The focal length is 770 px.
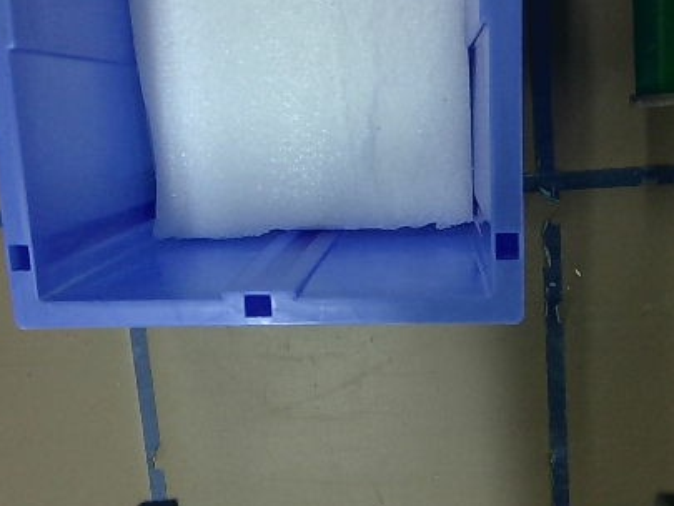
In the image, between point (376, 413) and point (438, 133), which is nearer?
point (438, 133)

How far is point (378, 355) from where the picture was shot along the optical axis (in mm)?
443

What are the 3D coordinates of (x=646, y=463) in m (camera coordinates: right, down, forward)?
(0.175, 0.119, 0.436)

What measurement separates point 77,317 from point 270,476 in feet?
0.65

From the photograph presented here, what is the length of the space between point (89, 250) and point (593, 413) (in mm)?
285

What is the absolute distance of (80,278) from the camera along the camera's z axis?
0.34 meters

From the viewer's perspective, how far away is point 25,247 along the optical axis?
0.31 meters

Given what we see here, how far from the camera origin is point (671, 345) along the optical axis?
0.42 m

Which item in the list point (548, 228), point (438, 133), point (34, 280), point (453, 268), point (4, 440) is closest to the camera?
point (34, 280)

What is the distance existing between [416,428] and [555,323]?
10.0 cm

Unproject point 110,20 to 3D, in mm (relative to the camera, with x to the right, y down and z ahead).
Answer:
(-109, -112, 373)

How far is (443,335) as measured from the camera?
43.5 centimetres

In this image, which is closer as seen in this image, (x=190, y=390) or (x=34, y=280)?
(x=34, y=280)

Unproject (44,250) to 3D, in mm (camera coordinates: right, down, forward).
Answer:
(-119, -1, 317)

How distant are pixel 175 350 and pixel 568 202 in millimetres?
239

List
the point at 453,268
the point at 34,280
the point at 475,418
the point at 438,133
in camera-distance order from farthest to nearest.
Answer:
the point at 475,418
the point at 438,133
the point at 453,268
the point at 34,280

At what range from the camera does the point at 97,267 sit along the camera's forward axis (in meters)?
0.35

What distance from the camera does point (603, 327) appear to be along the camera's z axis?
0.42 metres

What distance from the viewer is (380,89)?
0.38 m

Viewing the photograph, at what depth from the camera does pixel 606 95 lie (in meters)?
0.40

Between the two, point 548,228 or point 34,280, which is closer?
point 34,280

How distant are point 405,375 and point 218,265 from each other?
144 mm

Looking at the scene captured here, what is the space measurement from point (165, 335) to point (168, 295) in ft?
0.49
